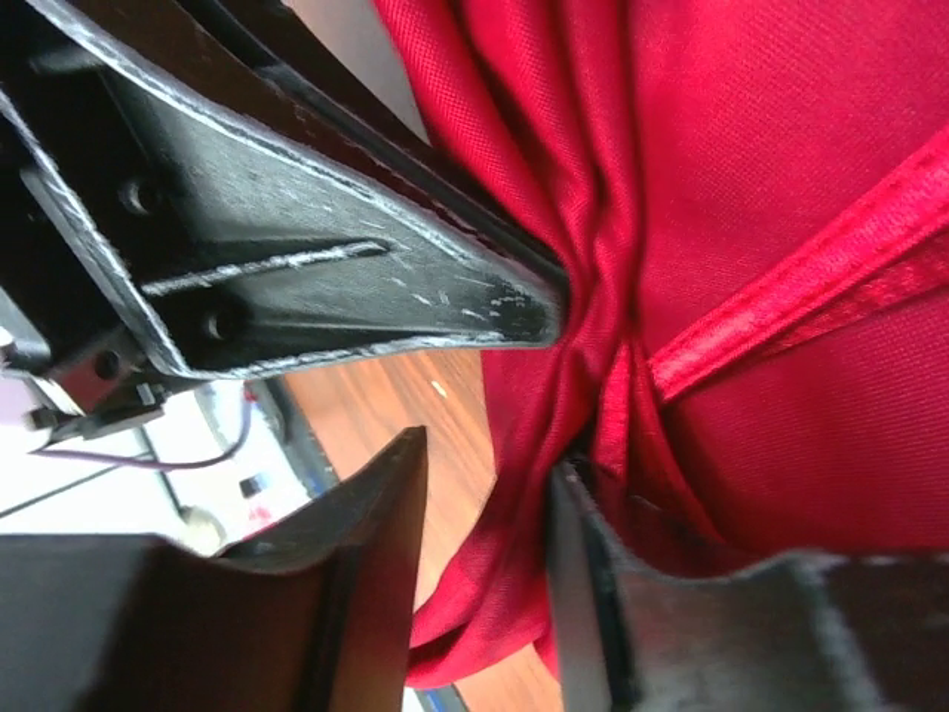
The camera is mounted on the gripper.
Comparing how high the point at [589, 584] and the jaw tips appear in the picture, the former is lower.
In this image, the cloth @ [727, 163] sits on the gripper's right.
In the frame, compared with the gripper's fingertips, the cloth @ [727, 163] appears higher.
